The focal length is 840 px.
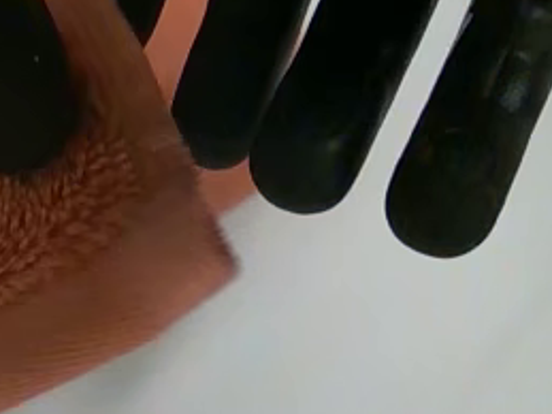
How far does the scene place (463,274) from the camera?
0.352m

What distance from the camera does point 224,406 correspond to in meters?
0.253

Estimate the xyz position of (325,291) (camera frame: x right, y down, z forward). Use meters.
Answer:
(0.016, 0.029, 0.296)

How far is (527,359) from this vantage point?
368mm

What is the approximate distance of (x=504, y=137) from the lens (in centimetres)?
11.6

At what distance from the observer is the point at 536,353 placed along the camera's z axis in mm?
374

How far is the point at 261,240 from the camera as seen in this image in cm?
28.2

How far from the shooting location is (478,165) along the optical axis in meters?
0.115

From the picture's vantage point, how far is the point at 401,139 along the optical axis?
347 millimetres

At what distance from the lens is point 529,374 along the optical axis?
367 millimetres
